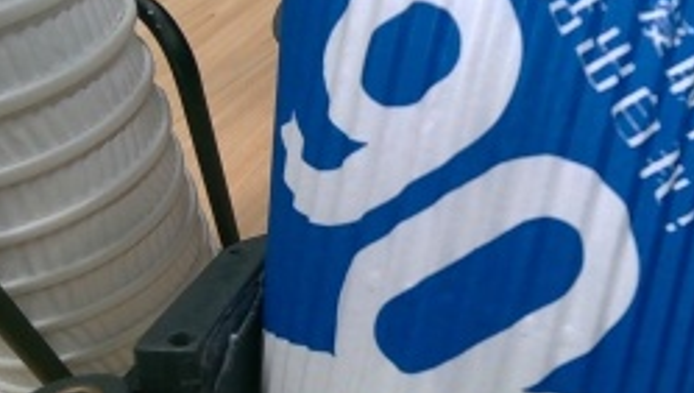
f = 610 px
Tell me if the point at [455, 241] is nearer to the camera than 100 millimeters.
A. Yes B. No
A.
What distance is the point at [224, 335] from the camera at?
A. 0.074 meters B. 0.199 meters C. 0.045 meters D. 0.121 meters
A.
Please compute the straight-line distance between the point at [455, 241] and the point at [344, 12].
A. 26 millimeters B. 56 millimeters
A.
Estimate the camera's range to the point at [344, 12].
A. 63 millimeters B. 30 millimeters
A.
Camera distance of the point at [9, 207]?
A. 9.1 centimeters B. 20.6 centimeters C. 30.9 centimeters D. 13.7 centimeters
D.
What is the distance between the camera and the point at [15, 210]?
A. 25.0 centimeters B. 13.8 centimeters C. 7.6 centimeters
B.
